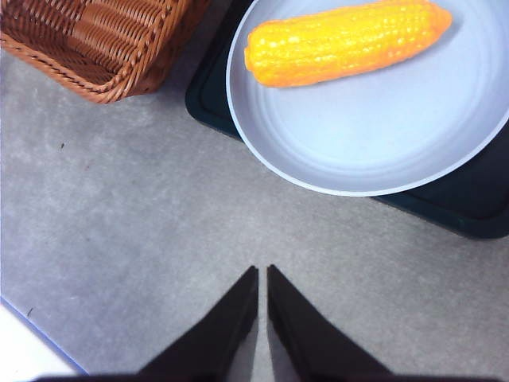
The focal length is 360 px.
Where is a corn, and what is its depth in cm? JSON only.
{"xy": [346, 41], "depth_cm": 23.7}
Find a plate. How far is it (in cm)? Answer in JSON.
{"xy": [381, 135], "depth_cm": 25.3}
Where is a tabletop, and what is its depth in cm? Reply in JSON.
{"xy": [144, 239], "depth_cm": 30.5}
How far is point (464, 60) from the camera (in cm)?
24.5
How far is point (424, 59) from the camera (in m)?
0.254
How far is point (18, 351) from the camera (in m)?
0.322
